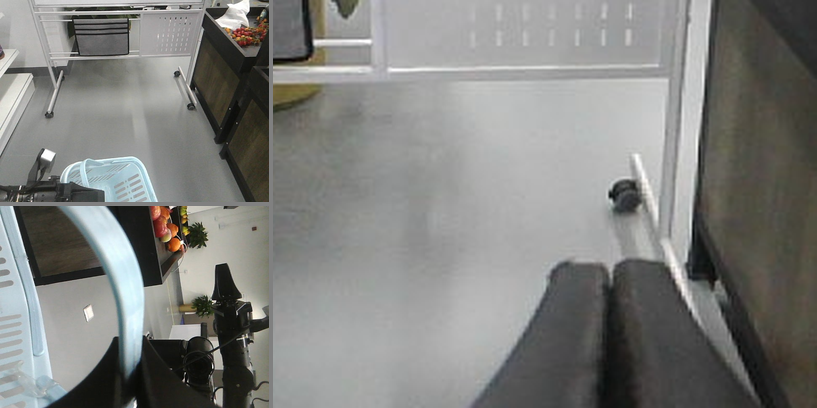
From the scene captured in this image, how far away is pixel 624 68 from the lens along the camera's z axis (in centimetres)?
156.6

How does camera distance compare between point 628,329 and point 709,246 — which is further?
point 709,246

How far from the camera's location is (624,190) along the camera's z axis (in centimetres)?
196.4

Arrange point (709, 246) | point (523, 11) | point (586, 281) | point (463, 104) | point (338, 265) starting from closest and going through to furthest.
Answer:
point (586, 281) < point (523, 11) < point (709, 246) < point (338, 265) < point (463, 104)

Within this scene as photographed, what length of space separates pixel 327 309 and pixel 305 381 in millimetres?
178

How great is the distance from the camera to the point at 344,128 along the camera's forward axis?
90.79 inches

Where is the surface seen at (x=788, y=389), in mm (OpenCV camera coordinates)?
(304, 232, 1313)

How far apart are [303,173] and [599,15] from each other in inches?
33.54

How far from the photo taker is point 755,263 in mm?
1411

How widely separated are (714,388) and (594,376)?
0.41 inches

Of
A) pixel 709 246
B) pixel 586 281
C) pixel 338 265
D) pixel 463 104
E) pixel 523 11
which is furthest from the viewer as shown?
pixel 463 104

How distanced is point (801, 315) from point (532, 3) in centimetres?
60.0

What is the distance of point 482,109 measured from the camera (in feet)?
7.888

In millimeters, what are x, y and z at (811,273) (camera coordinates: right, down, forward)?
(307, 81, 1195)

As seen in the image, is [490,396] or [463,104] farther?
[463,104]

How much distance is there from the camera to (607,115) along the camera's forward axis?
237.9 centimetres

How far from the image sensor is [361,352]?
5.348 feet

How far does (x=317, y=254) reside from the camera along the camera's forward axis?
1860 millimetres

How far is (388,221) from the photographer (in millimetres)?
1959

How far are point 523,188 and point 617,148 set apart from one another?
0.269 metres

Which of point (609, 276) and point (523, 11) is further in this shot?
point (523, 11)

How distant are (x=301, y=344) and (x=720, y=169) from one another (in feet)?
2.276

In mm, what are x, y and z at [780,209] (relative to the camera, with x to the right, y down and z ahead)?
(295, 7, 1294)
